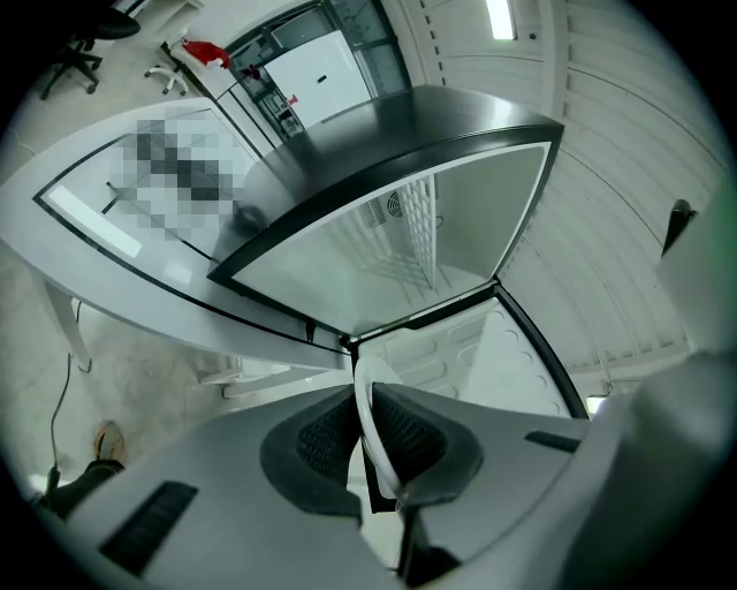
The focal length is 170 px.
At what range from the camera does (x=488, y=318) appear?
0.368m

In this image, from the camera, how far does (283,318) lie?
0.285 m

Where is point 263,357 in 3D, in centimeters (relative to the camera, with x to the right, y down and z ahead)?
(-15.4, 9.3, 22.3)

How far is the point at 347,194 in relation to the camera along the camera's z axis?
0.141 metres

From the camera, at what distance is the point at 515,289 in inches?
14.18

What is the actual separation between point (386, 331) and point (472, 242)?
0.352 metres

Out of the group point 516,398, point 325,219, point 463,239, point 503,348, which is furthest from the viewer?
point 463,239

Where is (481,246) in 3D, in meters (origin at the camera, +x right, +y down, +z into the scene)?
(0.304, -0.129, 0.414)

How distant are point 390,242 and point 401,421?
18.83 inches

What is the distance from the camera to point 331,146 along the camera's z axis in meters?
0.182

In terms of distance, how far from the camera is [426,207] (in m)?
0.263

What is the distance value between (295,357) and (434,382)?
296 millimetres

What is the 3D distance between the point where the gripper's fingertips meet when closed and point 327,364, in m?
0.278

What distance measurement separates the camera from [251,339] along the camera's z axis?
21.6 cm

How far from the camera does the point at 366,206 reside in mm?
375

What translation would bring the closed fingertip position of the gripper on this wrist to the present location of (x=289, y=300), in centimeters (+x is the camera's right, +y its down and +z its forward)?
(-13.1, -4.4, 14.5)

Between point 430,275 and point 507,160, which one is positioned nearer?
point 507,160

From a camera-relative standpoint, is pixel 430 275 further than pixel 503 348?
Yes

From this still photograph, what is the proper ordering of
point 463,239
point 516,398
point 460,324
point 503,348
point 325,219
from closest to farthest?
point 325,219, point 516,398, point 503,348, point 460,324, point 463,239

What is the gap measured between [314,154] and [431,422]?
289mm

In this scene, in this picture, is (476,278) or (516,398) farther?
(476,278)

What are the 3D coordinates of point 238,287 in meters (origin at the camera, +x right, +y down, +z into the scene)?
(-0.179, -0.009, 0.207)

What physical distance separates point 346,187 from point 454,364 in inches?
15.48

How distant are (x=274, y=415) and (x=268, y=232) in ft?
0.534

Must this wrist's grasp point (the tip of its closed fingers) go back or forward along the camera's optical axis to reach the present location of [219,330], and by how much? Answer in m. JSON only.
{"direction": "forward", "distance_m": 0.067}

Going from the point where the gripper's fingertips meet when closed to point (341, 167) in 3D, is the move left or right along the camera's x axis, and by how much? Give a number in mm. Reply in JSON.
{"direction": "left", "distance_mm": 35}

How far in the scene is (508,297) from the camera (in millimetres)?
363
